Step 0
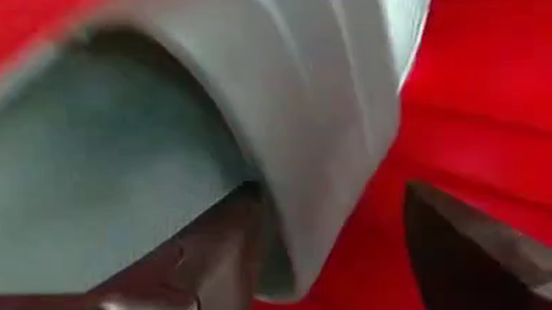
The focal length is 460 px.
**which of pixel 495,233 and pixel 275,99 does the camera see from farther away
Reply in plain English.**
As for pixel 495,233 and pixel 275,99, the farther away is pixel 275,99.

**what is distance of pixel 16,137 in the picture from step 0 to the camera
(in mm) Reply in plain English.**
Pixel 16,137 in the picture from step 0 sits 110 mm from the camera.

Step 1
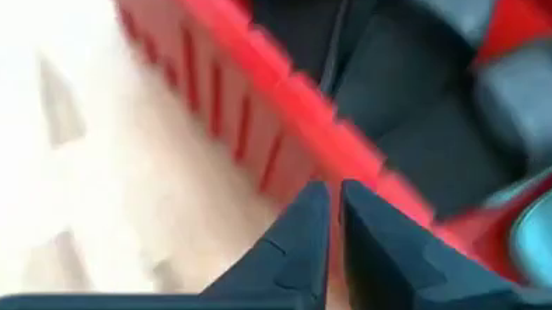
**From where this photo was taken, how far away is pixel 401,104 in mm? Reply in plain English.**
Relative to the camera, pixel 401,104 sits at a depth of 363 mm.

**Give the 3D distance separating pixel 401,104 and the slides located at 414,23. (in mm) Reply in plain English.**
Pixel 401,104 and the slides located at 414,23 sit about 75 mm from each other.

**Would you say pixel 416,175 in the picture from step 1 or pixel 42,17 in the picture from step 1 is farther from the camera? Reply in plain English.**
Between pixel 416,175 in the picture from step 1 and pixel 42,17 in the picture from step 1, the one lying at greater depth is pixel 42,17 in the picture from step 1.

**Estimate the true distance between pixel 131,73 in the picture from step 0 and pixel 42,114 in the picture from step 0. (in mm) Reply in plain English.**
A string stretched from pixel 131,73 in the picture from step 0 to pixel 42,114 in the picture from step 0 would measure 23 mm.

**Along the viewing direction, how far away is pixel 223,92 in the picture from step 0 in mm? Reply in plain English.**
Judging by eye, pixel 223,92 in the picture from step 0 is 102 mm from the camera.

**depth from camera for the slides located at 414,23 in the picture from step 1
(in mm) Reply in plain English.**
From where the picture was taken, the slides located at 414,23 in the picture from step 1 is about 376 mm away.

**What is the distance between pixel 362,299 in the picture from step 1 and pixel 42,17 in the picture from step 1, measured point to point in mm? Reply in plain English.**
Taking depth into account, pixel 362,299 in the picture from step 1 and pixel 42,17 in the picture from step 1 are 451 mm apart.

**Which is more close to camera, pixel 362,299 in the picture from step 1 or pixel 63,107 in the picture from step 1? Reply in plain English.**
Of pixel 362,299 in the picture from step 1 and pixel 63,107 in the picture from step 1, the shallower in depth is pixel 362,299 in the picture from step 1.

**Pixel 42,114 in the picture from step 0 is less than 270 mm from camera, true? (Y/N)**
Y

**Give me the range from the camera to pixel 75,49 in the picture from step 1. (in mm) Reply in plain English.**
The z-distance from the camera to pixel 75,49 in the picture from step 1 is 425 mm.

